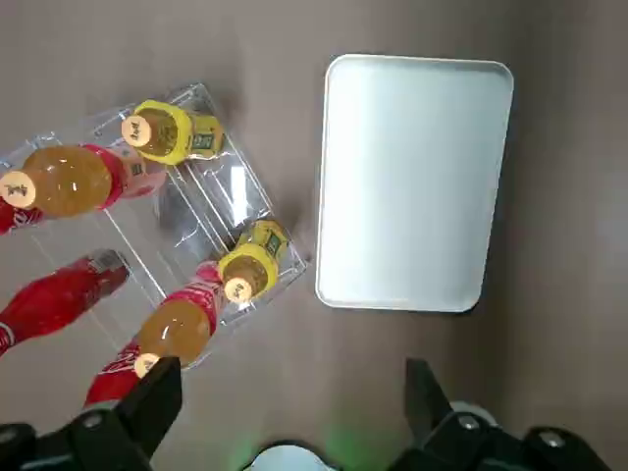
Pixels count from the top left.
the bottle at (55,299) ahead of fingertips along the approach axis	18.9 centimeters
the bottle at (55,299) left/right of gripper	left
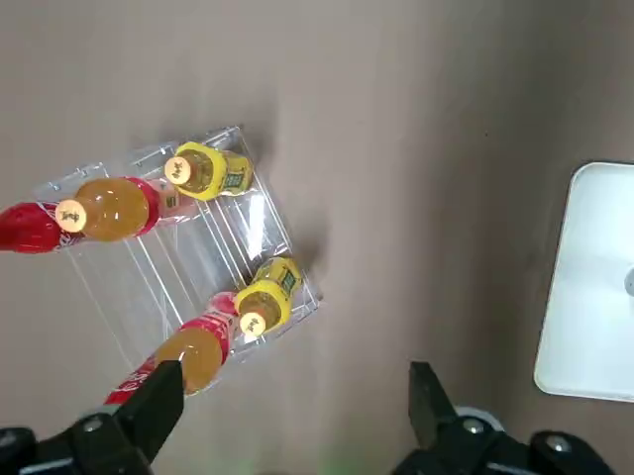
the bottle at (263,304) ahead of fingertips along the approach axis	28.0 centimeters
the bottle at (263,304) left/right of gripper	left
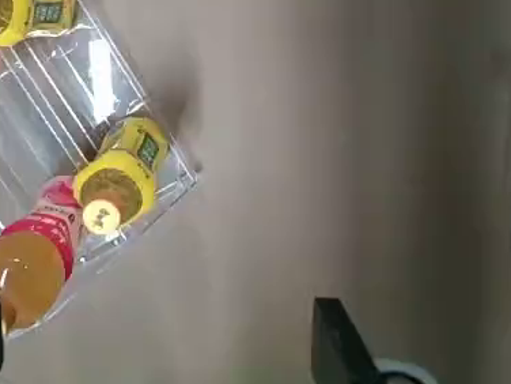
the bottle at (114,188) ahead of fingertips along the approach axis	25.5 centimeters
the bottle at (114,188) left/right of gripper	left
